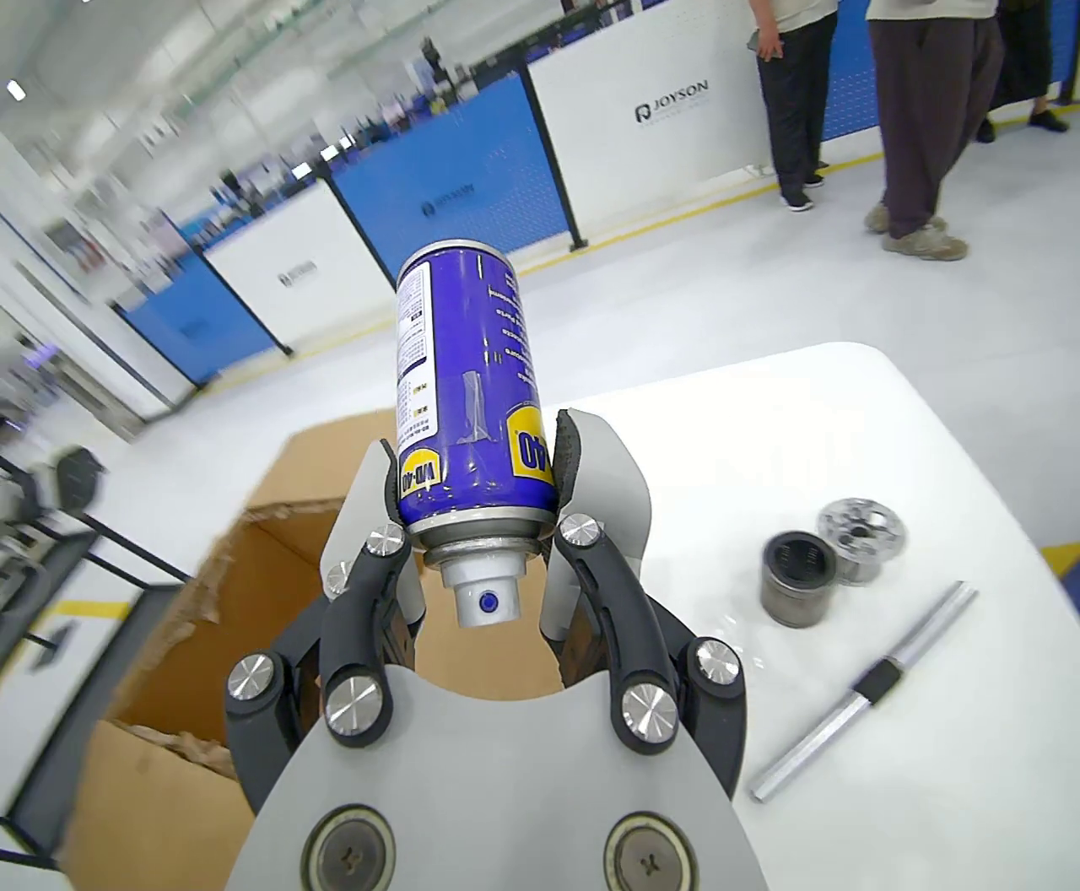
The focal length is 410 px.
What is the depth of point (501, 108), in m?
2.426
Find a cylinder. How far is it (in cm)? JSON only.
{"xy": [477, 499], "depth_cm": 9.6}
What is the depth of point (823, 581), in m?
0.270
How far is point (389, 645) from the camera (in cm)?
7.9
